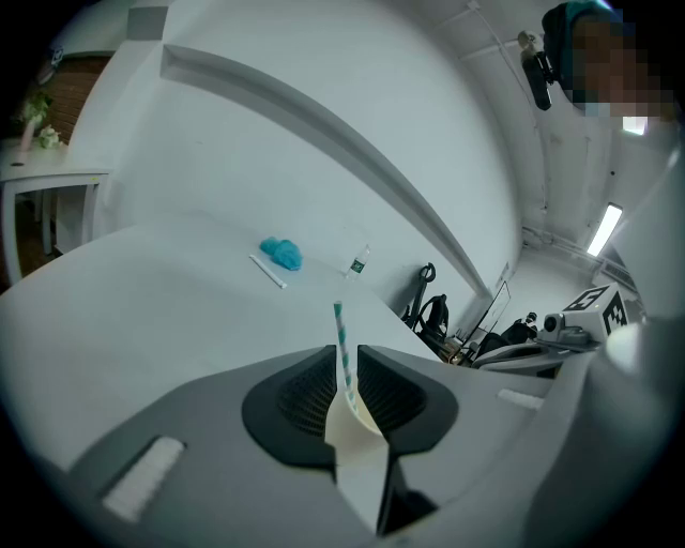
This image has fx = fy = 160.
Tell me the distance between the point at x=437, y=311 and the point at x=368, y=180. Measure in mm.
1178 mm
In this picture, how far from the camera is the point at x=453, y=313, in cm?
231.3 cm.
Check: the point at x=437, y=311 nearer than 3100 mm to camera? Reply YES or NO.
YES
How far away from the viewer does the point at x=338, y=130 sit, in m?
Its depth is about 0.733 m.
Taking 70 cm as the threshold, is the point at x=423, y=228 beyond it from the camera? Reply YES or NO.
YES
